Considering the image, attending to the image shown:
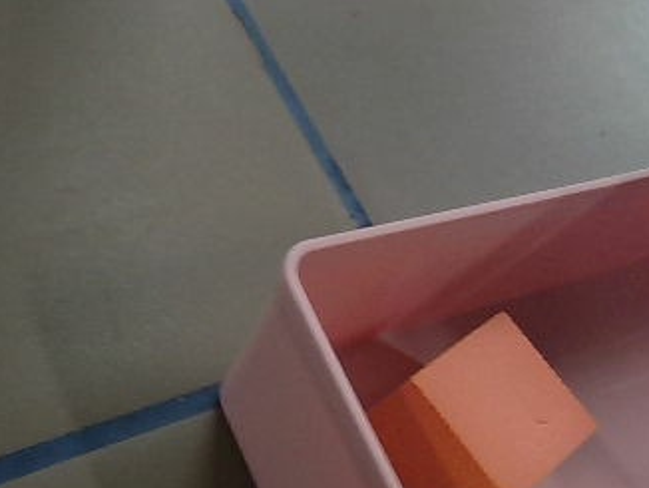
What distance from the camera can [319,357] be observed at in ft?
0.992

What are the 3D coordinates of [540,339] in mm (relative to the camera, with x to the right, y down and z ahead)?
(109, 49, 477)

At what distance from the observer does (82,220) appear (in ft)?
1.308

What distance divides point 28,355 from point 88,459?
0.048 meters

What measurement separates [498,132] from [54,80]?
0.254m

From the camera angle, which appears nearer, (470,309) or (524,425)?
(524,425)

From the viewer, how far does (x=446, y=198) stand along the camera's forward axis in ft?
1.648

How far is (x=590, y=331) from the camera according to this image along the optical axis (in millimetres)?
496

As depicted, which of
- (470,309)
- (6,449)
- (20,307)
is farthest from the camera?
(470,309)

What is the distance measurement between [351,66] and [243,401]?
23.1 centimetres

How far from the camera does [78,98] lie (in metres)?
0.431

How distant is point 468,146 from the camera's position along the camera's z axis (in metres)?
0.531

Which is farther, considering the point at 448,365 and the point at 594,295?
the point at 594,295

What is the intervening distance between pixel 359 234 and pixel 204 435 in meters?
0.111

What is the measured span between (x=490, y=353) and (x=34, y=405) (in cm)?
18.3

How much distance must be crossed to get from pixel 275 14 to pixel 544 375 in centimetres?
25.0

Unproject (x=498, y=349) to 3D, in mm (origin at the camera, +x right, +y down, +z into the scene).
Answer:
(71, 43, 383)

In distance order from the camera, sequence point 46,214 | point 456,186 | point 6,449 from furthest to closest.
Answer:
1. point 456,186
2. point 46,214
3. point 6,449

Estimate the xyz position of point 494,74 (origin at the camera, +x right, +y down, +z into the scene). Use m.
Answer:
(0.100, -0.100, 0.571)

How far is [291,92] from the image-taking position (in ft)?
1.613

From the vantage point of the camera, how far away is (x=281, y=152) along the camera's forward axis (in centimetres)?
46.8

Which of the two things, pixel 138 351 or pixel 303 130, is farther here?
pixel 303 130

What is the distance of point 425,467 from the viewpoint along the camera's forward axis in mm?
365
